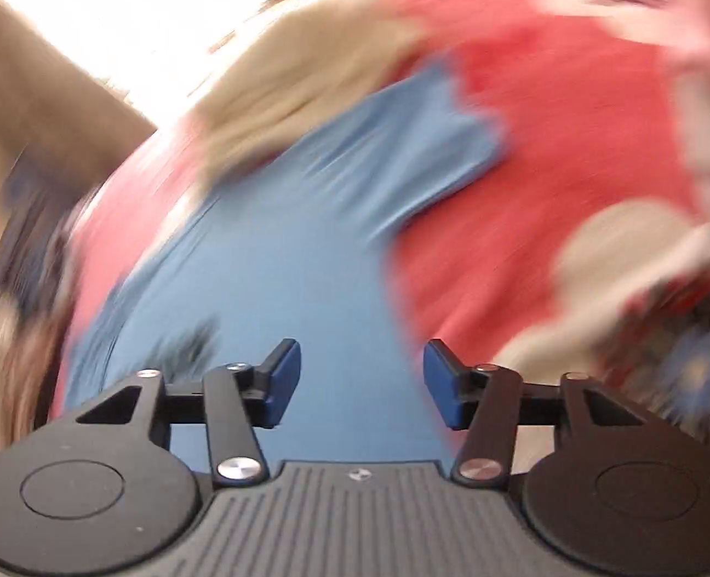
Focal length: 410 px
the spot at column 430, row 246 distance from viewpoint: 28 cm
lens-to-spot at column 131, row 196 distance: 66 cm
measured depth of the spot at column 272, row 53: 38 cm
